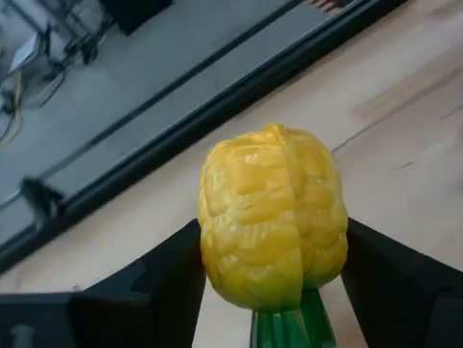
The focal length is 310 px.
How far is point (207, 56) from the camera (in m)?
1.950
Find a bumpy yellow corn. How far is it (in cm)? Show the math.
Location: (274, 227)
Edge pixels: (201, 235), (346, 235)
Apparent size = 346 - 201 = 145 px
True size ≈ 4.2 cm
Distance from the camera = focal length * true size / apparent size = 310 * 4.2 / 145 = 9.0 cm
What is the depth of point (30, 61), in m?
2.568
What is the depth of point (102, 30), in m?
2.605
